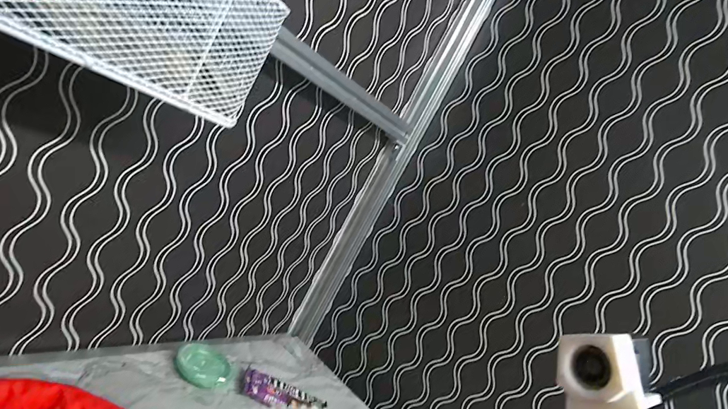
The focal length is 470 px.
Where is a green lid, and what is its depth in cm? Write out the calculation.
Location: (203, 365)
Opposite edges: (176, 352), (229, 381)
Size in pixels = sqrt((229 - 176)^2 + (381 - 352)^2) = 60 px
Real size ≈ 7.4 cm
Distance from the camera = focal length * real size / size in pixels = 470 * 7.4 / 60 = 58.0 cm
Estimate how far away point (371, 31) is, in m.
0.662
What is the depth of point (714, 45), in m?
0.605
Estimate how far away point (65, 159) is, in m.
0.458
